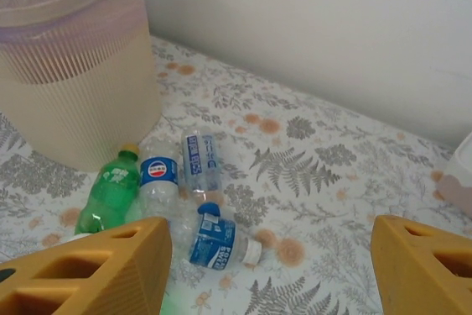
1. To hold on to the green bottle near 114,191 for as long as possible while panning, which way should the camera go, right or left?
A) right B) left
B)
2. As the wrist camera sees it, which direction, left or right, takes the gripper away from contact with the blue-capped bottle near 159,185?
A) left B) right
B)
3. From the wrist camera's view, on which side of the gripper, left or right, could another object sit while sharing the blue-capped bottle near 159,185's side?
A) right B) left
B)
